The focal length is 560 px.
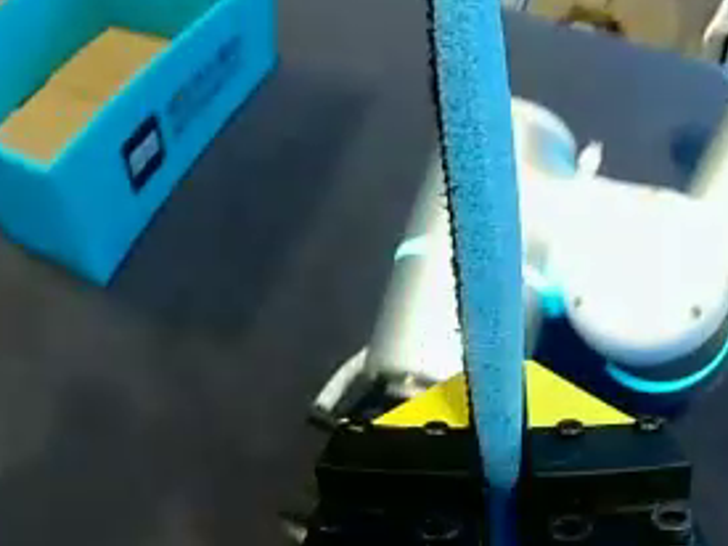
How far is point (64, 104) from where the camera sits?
24.43 inches

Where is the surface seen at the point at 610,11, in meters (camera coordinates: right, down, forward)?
(0.978, -1.049, 1.929)

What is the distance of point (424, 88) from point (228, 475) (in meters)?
0.50

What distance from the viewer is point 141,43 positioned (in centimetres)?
70.1

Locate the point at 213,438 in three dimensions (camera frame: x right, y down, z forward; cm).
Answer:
(-11.9, 12.9, 40.9)

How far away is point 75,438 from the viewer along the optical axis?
397 mm

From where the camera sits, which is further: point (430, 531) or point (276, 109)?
point (276, 109)

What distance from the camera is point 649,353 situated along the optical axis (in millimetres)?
267

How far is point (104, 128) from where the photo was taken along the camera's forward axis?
0.41m

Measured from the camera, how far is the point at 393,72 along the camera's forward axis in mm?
688

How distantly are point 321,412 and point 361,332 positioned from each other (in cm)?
14.1

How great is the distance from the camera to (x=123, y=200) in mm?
472

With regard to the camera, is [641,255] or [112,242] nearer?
[641,255]

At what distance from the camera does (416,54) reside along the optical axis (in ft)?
2.36

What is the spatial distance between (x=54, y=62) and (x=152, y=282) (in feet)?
1.30

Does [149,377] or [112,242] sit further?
[112,242]

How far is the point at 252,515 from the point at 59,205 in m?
0.27

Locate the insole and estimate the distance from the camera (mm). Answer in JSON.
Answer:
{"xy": [467, 112], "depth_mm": 68}
